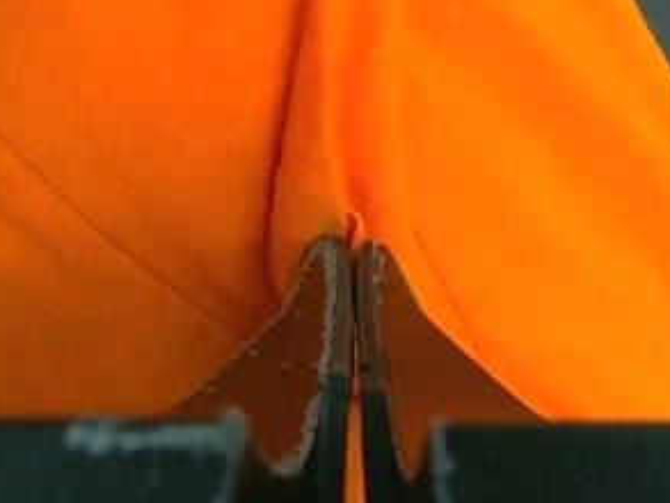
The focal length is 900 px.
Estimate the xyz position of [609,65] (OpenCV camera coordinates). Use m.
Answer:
(0.063, -0.043, 0.200)

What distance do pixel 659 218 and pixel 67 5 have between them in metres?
0.14

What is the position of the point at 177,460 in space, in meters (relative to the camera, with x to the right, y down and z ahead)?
(-0.006, 0.008, 0.035)

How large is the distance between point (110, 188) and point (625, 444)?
0.12 m

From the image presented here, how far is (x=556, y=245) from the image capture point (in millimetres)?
193

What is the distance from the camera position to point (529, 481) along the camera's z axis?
0.111 ft

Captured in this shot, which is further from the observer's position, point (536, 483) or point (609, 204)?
point (609, 204)

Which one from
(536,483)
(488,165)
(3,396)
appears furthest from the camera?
(488,165)

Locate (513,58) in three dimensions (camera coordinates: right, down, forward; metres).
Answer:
(0.038, -0.042, 0.188)

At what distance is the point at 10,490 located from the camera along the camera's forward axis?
1.36 inches

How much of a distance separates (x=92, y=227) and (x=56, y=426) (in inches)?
4.55

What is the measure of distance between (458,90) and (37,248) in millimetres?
89

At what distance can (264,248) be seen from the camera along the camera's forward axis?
0.518ft

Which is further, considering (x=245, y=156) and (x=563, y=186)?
(x=563, y=186)

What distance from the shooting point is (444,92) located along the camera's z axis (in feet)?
0.59

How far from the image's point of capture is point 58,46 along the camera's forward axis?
0.14 m

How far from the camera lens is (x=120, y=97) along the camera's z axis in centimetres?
14.8

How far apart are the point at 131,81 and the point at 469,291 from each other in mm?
78

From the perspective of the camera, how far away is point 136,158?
0.15m

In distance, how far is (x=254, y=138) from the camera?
157 millimetres

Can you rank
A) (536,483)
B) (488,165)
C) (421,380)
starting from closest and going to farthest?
(536,483), (421,380), (488,165)

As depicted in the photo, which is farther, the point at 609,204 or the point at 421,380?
the point at 609,204
